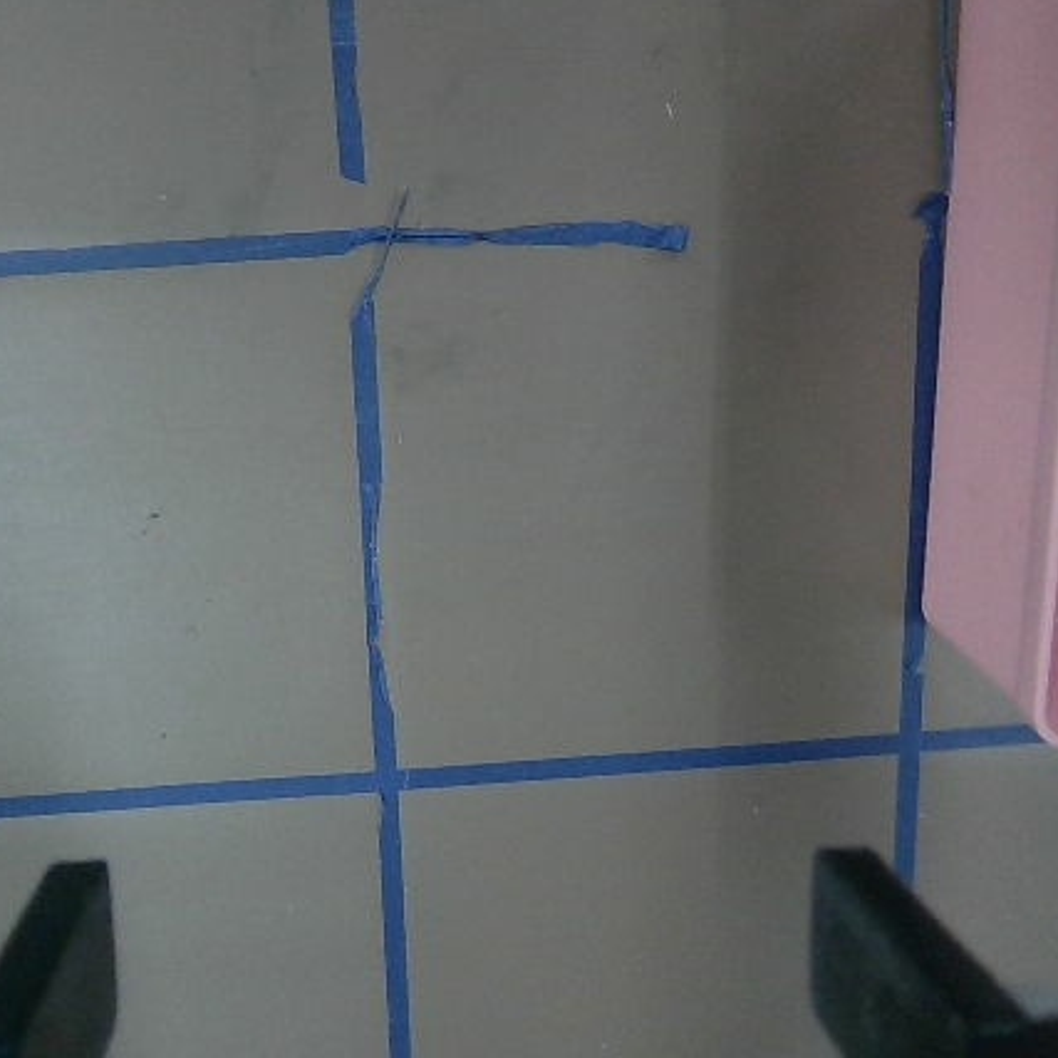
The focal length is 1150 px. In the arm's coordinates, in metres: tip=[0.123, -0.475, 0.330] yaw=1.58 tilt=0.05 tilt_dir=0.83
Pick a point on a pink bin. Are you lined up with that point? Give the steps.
Pink bin: at (1044, 464)
Going straight down, the gripper lands at: (377, 498)
Error right in the picture ≈ 0.228 m
Error up in the picture ≈ 0.020 m
Picture right, in the arm's axes = (cos(yaw), sin(yaw)) = (cos(1.58), sin(1.58)) = (-0.009, 1.000)
Picture up, in the arm's axes = (-sin(yaw), cos(yaw)) = (-1.000, -0.009)
Move = error right × picture right + error up × picture up = 0.228 × (-0.009, 1.000) + 0.020 × (-1.000, -0.009) = (-0.022, 0.228) m
New position = tip + move = (0.123, -0.475) + (-0.022, 0.228) = (0.101, -0.247) m
Length of the move = √((-0.022)² + 0.228²) = 0.229 m
Lined up (within 0.02 m)? 0.229 ≥ 0.02, so no
